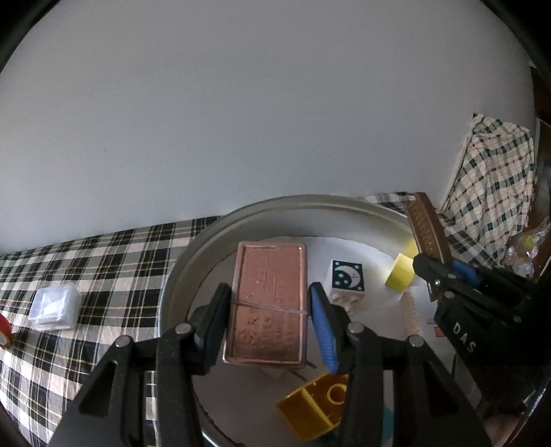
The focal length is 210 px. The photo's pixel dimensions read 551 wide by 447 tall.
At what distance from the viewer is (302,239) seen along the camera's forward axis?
0.868 ft

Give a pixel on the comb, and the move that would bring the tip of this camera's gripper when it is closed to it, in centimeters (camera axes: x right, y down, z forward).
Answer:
(426, 230), offset (13.1, -3.9, 1.0)

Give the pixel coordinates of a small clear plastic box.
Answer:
[53, 306]

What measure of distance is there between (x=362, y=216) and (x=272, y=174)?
151 mm

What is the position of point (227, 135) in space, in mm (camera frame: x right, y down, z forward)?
(-58, -138, 265)

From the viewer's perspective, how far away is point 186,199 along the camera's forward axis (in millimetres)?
302

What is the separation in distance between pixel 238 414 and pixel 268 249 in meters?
0.126

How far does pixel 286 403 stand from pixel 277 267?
0.275 ft

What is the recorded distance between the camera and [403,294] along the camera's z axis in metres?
0.181

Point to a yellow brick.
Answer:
[316,409]

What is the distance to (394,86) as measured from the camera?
0.859 ft

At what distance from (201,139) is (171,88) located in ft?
0.287

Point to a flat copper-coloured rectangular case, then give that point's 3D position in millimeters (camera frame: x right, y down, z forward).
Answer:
(269, 303), at (0, 36, 109)

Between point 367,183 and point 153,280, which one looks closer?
point 153,280

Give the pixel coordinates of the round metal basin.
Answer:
(193, 253)

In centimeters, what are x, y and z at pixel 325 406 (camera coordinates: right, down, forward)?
(3.1, 9.5, 8.5)

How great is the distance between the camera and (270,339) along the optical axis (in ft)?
0.322

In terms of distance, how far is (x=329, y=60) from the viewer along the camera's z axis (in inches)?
8.76

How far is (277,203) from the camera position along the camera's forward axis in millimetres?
230

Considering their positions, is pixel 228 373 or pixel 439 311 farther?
pixel 228 373

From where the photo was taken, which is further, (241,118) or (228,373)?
(241,118)

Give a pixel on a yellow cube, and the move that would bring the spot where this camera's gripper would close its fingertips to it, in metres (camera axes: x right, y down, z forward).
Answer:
[399,277], offset (0.141, 0.010, 0.063)

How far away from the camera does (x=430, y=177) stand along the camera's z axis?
1.387 feet
